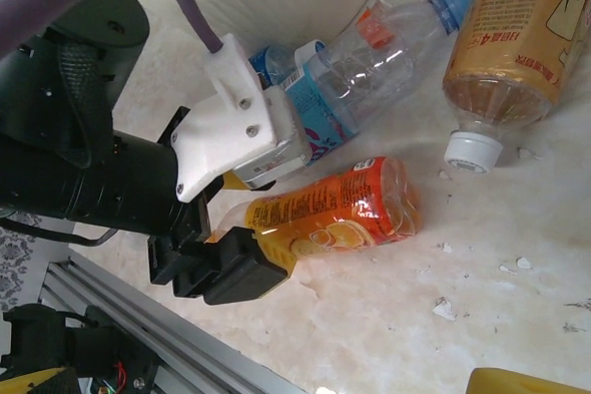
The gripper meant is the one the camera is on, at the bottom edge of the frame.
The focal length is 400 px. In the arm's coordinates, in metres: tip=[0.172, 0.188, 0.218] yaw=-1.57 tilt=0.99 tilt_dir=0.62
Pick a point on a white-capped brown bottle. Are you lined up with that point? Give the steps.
White-capped brown bottle: at (501, 64)
Where the gripper would land if it went straight down: (492, 368)
Offset right in the picture ≈ 0.045 m
Offset up in the picture ≈ 0.162 m
Picture right, in the arm's axes = (cos(yaw), sin(yaw)) = (cos(-1.57), sin(-1.57)) = (0.001, -1.000)
Picture up, in the arm's axes = (-sin(yaw), cos(yaw)) = (1.000, 0.001)
Move = offset right × picture right + offset up × picture up = 0.045 × (0.001, -1.000) + 0.162 × (1.000, 0.001) = (0.162, -0.045) m
New position = tip + move = (0.172, 0.188) + (0.162, -0.045) = (0.334, 0.143) m
Length of the move = √(0.162² + (-0.045)²) = 0.168 m
Lined up (within 0.02 m)? 0.168 ≥ 0.02, so no
